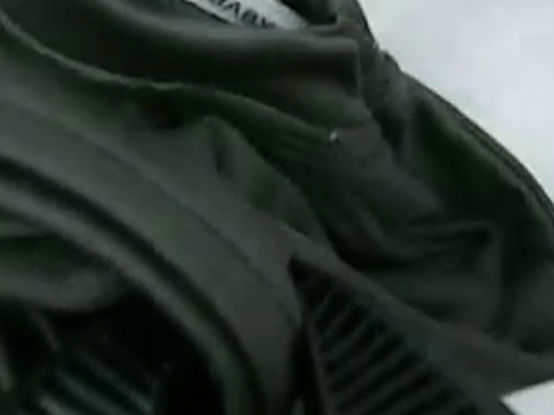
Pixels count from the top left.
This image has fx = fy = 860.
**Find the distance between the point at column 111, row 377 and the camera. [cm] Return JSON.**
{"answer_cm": 9.9}

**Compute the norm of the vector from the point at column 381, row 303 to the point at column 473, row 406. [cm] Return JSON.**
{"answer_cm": 2.1}

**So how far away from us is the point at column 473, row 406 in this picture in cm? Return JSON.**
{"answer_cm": 9.3}

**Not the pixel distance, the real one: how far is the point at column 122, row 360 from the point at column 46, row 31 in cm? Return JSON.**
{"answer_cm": 4.1}

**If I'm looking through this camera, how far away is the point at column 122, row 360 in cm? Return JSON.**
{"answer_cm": 10.1}

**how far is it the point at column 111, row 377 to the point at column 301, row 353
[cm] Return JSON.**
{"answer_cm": 2.4}

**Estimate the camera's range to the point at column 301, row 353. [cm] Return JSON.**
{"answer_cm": 11.0}

